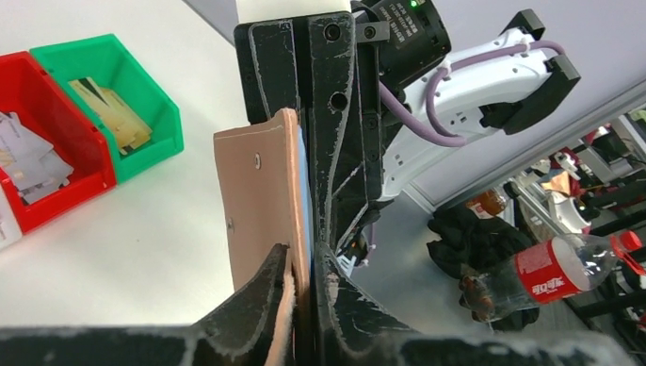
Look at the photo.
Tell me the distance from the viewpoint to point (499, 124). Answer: 49.7cm
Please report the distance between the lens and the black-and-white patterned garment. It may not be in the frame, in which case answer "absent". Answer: absent
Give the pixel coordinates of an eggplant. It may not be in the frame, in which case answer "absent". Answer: absent
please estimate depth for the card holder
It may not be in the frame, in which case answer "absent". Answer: 16.7cm
